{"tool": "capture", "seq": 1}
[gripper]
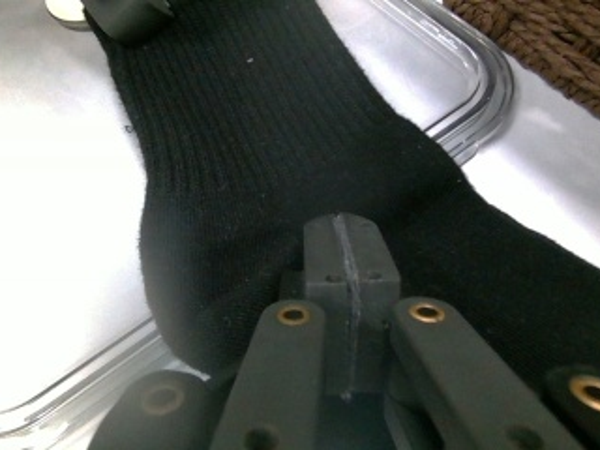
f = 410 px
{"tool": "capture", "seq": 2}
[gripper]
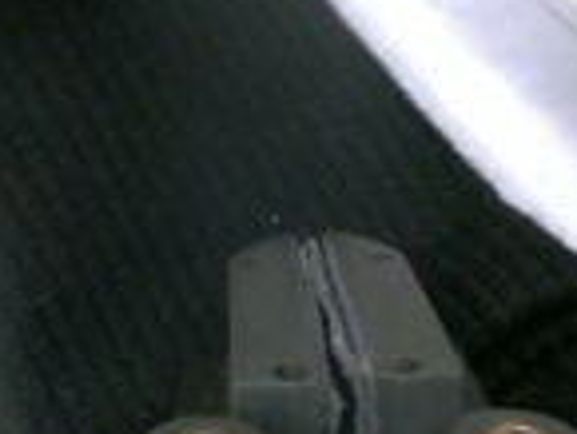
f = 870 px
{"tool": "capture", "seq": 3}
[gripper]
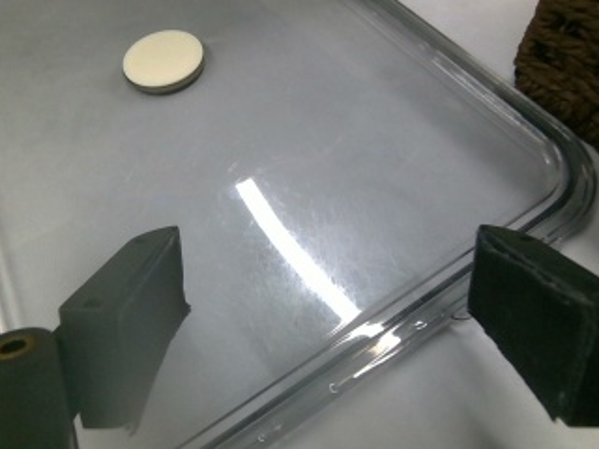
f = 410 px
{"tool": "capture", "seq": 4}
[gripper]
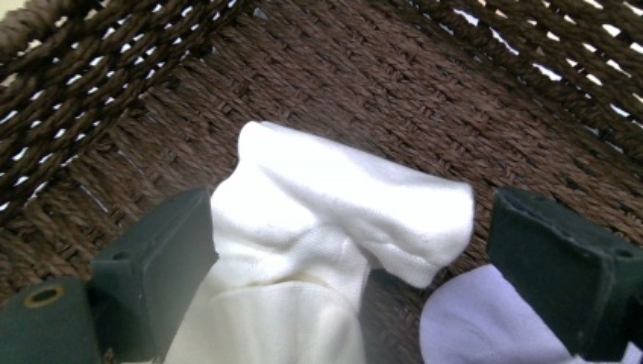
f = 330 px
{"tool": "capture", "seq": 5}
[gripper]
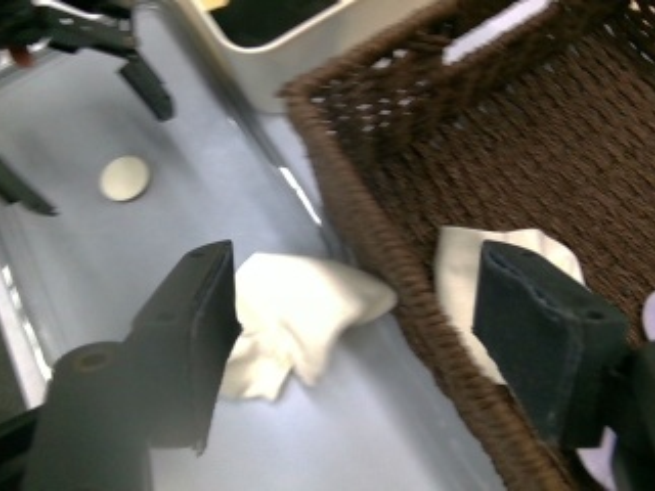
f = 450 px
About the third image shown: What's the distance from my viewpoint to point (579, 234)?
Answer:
13 centimetres
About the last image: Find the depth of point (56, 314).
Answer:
29 centimetres
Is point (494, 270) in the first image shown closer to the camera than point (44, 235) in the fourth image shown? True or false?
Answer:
True
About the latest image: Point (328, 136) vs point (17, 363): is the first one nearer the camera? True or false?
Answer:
True
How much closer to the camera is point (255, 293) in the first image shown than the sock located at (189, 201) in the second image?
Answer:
2 centimetres
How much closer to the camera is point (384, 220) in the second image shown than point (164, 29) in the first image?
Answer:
4 centimetres
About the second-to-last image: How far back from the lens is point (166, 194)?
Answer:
15 centimetres
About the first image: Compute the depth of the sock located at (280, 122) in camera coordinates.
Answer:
11 centimetres
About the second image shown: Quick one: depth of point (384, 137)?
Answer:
12 centimetres
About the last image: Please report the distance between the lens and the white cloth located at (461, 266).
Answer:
26 centimetres
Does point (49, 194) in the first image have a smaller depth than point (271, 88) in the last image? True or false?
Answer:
True
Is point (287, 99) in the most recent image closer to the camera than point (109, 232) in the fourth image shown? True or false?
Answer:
False
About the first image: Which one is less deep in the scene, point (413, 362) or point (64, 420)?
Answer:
Point (413, 362)
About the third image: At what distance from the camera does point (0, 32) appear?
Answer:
20 centimetres
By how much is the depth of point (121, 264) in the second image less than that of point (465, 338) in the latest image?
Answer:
14 centimetres
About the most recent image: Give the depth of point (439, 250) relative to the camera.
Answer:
28 centimetres
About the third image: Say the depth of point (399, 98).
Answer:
16 centimetres
